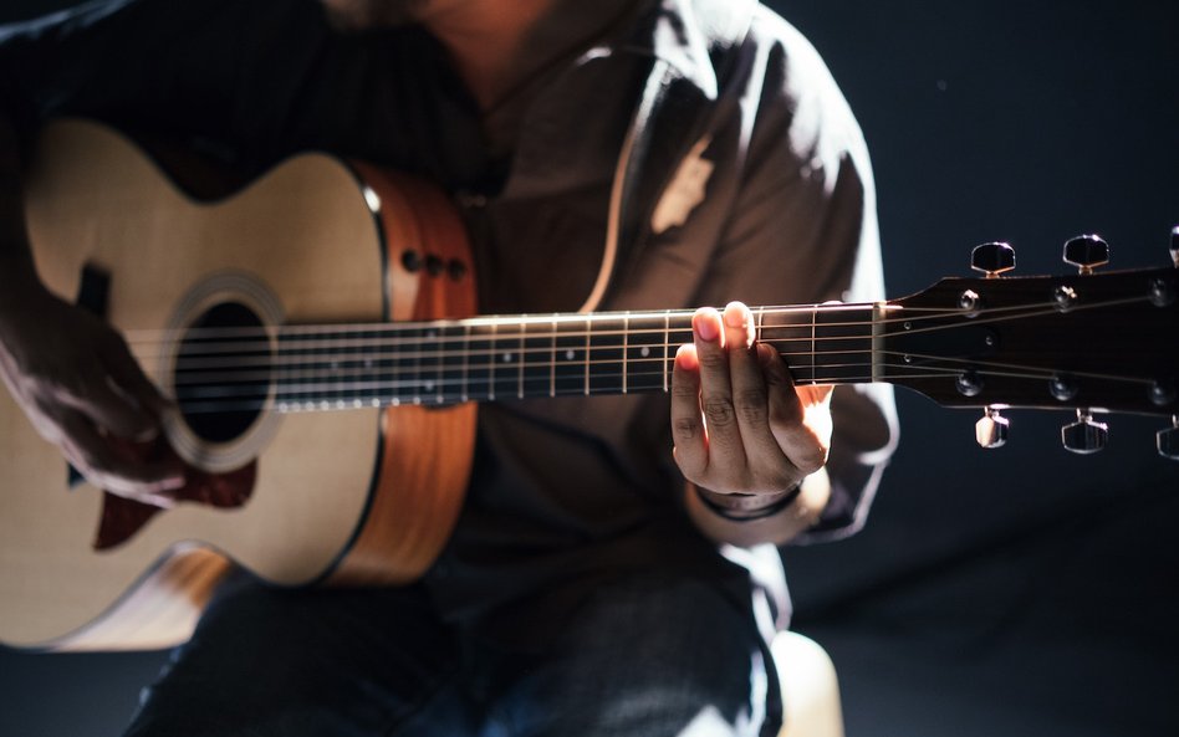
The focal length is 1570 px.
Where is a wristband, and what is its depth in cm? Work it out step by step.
Location: (745, 511)
Opposite edges: (700, 502), (797, 497)
Span in the image = √((797 - 700)² + (502 - 497)²) = 97 px
Actual span ≈ 6.5 cm
Depth = focal length × actual span / span in the image = 1570 × 6.5 / 97 = 105.2 cm
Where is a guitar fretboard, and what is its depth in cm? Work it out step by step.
Location: (505, 359)
Opposite edges: (177, 374), (868, 334)
Span in the image = √((868 - 177)² + (374 - 334)²) = 692 px
Actual span ≈ 45.5 cm
Depth = focal length × actual span / span in the image = 1570 × 45.5 / 692 = 103.2 cm
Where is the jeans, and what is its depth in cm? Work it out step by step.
Location: (464, 669)
Opposite edges: (146, 689), (772, 669)
Span in the image = √((772 - 146)² + (689 - 669)²) = 626 px
Actual span ≈ 41.8 cm
Depth = focal length × actual span / span in the image = 1570 × 41.8 / 626 = 104.8 cm
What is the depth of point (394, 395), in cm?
107.0
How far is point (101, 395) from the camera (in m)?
1.143
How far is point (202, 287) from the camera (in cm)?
118.1
